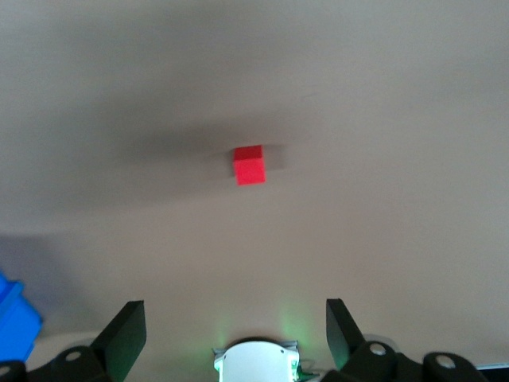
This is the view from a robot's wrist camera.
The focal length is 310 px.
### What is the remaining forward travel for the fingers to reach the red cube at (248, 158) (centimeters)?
21.6 centimeters from the fingertips.

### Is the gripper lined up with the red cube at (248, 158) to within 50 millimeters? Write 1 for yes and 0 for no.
0

